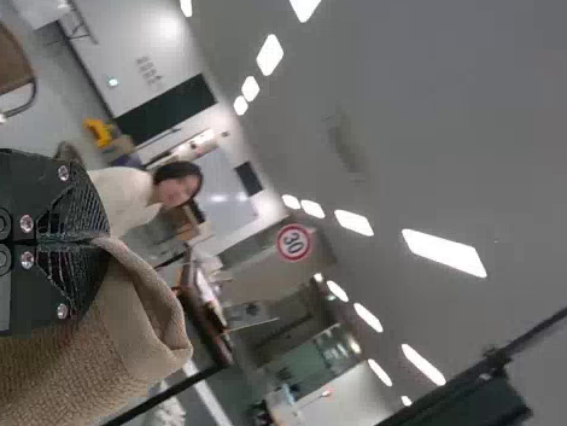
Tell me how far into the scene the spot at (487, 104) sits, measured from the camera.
~2.60 metres
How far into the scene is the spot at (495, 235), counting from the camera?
~3.17 metres
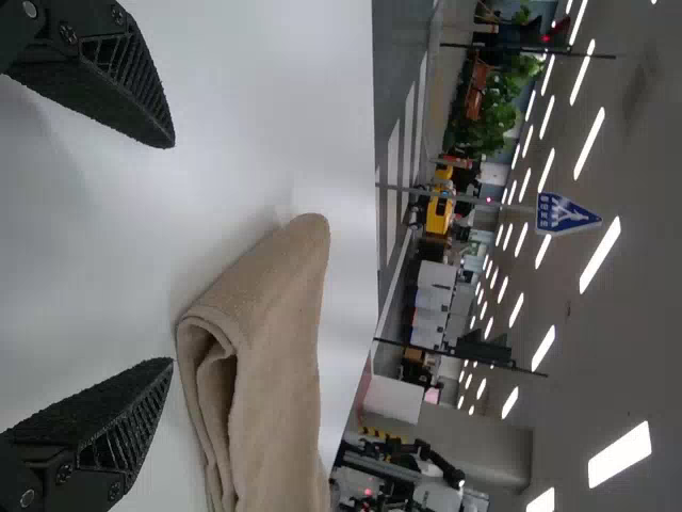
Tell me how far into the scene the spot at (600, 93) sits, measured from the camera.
~6.38 metres
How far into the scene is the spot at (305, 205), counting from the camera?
~0.45 metres
